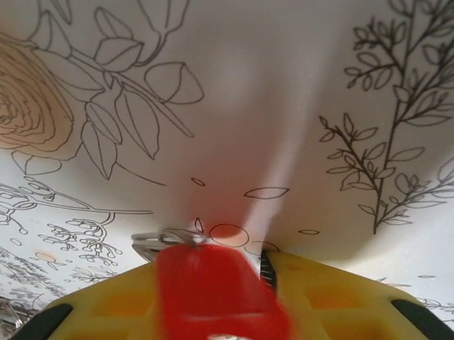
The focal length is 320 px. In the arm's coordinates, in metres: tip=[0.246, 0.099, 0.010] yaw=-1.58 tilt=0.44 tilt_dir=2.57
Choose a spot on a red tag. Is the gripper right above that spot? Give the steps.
Red tag: at (214, 294)
Where the gripper would land: (231, 255)
Offset right in the picture ≈ 0.000 m
Offset up in the picture ≈ 0.017 m, after correcting for the viewing angle (in raw pixels, the point is below the landing spot)
Picture right, in the arm's axes = (cos(yaw), sin(yaw)) = (cos(-1.58), sin(-1.58)) = (-0.009, -1.000)
Picture up, in the arm's axes = (-sin(yaw), cos(yaw)) = (1.000, -0.009)
Move = offset right × picture right + offset up × picture up = 0.000 × (-0.009, -1.000) + 0.017 × (1.000, -0.009) = (0.017, 0.000) m
Target = tip + move = (0.246, 0.099) + (0.017, 0.000) = (0.263, 0.099) m
Distance to move = √(0.017² + 0.000²) = 0.017 m
Lined up (within 0.02 m)? 0.017 < 0.02, so yes
